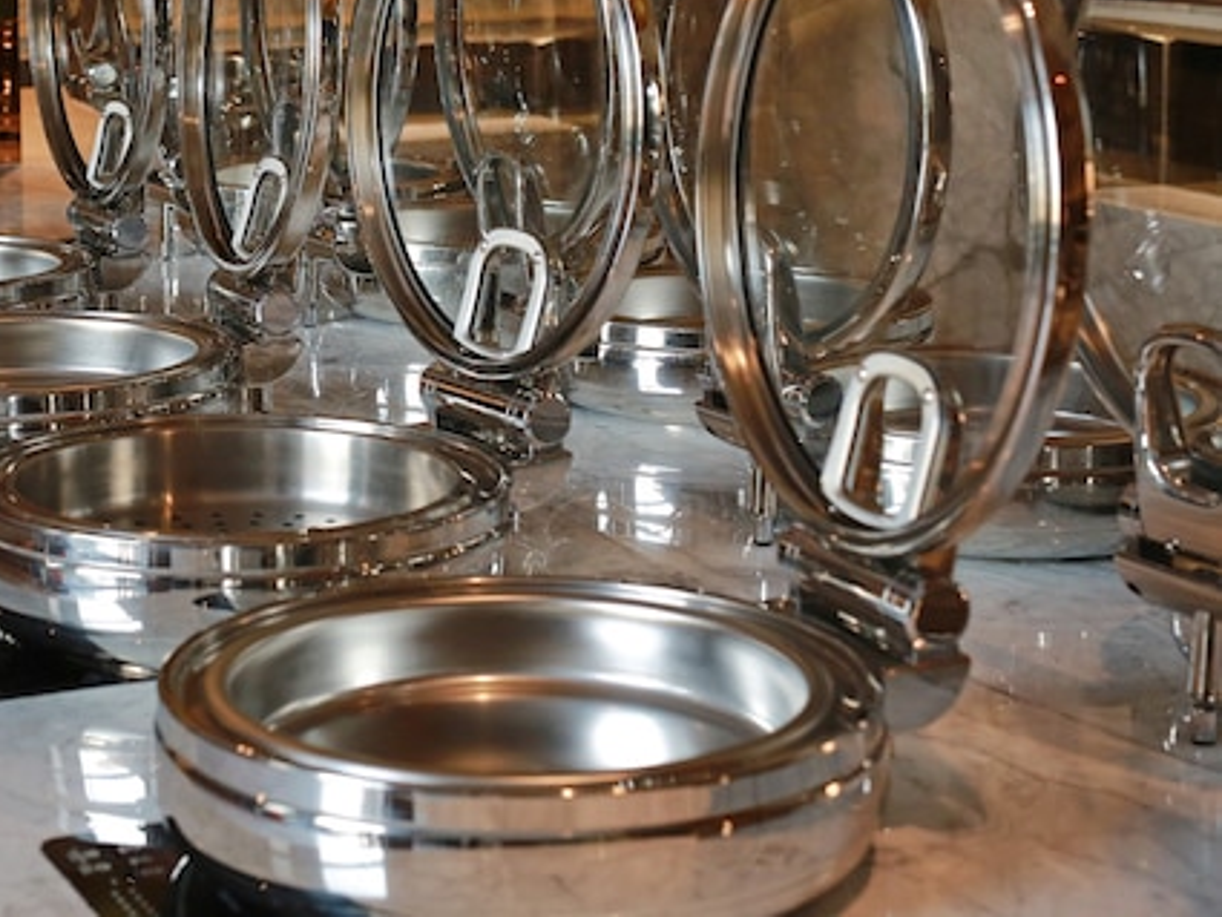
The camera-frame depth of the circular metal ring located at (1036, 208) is 2.30 m.
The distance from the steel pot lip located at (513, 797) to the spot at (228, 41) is 1.73 m.
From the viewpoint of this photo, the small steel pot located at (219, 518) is 2.96 m away.
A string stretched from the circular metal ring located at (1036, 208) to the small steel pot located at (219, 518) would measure 0.83 m.
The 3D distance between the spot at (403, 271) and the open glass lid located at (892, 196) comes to 0.57 m.
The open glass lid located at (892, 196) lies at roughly 2.75 m from the camera.
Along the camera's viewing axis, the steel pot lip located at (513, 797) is 2.17 m out.
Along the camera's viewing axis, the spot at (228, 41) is 3.82 m out.
